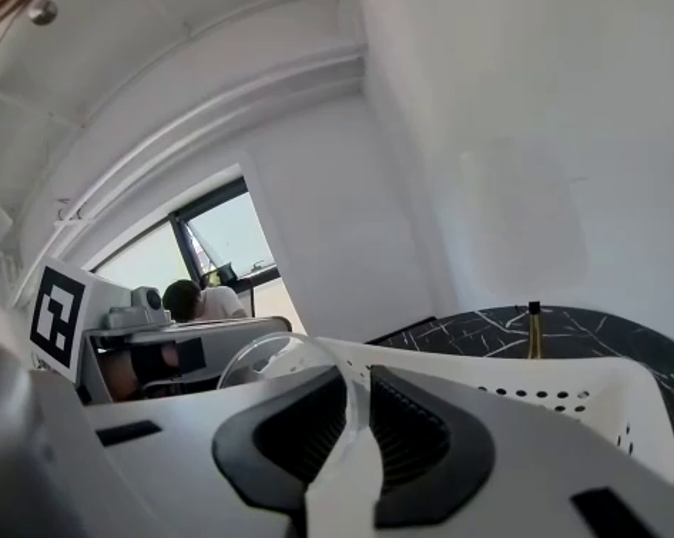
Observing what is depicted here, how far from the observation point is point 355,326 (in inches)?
66.77

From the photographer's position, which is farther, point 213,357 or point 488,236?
point 488,236

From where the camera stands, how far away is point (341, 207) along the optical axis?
150.3 cm

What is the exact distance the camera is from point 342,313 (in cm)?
167.8

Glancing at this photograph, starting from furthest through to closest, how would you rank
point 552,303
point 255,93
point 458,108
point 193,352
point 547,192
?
point 255,93 > point 458,108 > point 552,303 > point 547,192 > point 193,352

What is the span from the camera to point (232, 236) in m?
1.894

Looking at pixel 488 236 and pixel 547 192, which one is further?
pixel 488 236

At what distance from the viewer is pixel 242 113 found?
3.892 ft

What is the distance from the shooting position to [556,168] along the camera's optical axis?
11.64 inches

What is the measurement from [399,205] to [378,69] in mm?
891

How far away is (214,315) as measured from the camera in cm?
126.1

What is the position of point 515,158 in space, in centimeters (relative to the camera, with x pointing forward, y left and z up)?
(40.1, -44.7, 28.4)

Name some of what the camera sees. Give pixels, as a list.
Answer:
- basket wall (592, 399)
- clear glass cup (255, 357)

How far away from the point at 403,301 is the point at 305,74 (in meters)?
1.731

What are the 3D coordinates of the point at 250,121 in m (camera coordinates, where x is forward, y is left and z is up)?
(1.327, 0.647, 1.044)

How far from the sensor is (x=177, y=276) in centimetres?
194.1

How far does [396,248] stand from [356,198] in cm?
46.9

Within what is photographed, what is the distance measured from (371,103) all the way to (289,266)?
1303 mm
